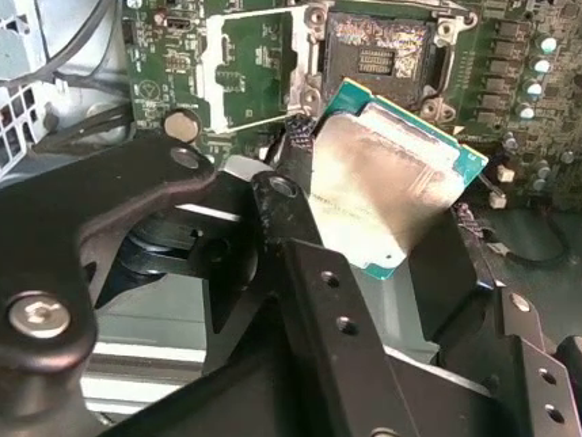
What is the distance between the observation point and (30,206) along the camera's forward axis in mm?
78

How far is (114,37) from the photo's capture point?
32.6cm

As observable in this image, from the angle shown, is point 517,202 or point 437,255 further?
point 517,202

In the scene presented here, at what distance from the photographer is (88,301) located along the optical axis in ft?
0.224

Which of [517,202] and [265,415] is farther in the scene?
[517,202]

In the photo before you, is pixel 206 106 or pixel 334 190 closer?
pixel 334 190

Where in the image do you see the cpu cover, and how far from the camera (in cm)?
(251,65), 31.3 cm

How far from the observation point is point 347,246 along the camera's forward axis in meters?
0.157

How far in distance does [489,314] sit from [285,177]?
0.173 feet

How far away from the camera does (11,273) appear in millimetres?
67

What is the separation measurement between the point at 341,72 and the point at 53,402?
0.270m

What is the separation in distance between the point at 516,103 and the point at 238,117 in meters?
0.167

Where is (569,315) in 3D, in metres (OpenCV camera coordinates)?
(0.148, 0.052, 0.274)

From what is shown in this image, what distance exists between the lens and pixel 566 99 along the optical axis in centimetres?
30.4

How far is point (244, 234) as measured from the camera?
0.110 metres

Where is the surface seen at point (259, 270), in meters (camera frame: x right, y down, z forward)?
(-0.005, 0.009, 0.096)

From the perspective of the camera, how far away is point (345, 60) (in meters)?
0.301

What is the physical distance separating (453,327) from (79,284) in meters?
0.084
